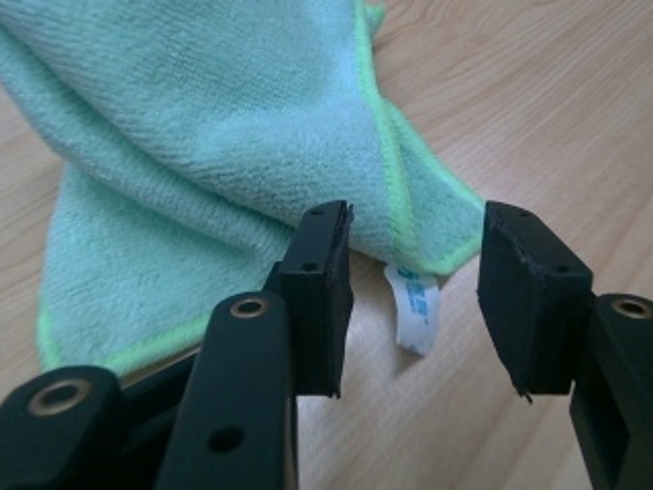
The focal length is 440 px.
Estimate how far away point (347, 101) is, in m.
0.17
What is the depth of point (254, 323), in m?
0.07
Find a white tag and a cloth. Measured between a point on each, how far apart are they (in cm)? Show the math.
White tag: at (415, 286), depth ~ 14.3 cm
Cloth: at (211, 115), depth ~ 14.4 cm
Difference in the image plane ~ 8.7 cm
Depth difference = 14.4 - 14.3 = 0.1 cm
Total distance = sqrt(difference in the image plane**2 + depth difference**2) = sqrt(8.7**2 + 0.1**2) = 8.7 cm
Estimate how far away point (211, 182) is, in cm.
13.7
